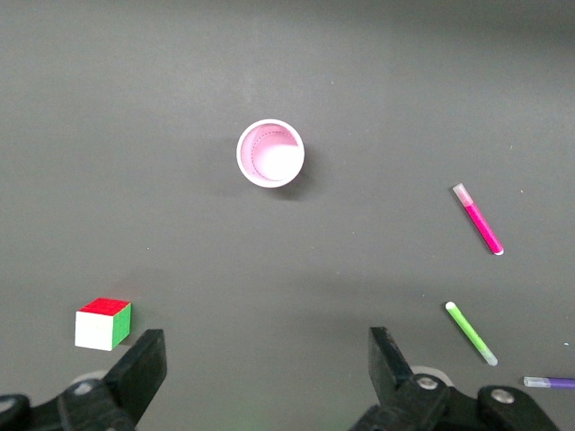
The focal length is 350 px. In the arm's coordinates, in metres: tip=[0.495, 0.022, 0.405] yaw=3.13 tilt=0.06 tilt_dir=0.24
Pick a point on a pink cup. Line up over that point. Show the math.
Pink cup: pixel (270, 153)
Spot straight below the gripper: (298, 231)
Gap right in the picture ~ -0.042 m
Gap up in the picture ~ 0.127 m
Picture right, in the arm's axes = (cos(yaw), sin(yaw)) = (cos(3.13), sin(3.13)) = (-1.000, 0.012)
Picture up, in the arm's axes = (-sin(yaw), cos(yaw)) = (-0.012, -1.000)
Move = gap right * picture right + gap up * picture up = -0.042 * (-1.000, 0.012) + 0.127 * (-0.012, -1.000) = (0.040, -0.128) m
New position = tip + move = (0.495, 0.022) + (0.040, -0.128) = (0.535, -0.106) m
Distance to move = sqrt(0.040**2 + (-0.128)**2) = 0.134 m
Lined up before moving (within 0.02 m)? 0.134 >= 0.02, so no
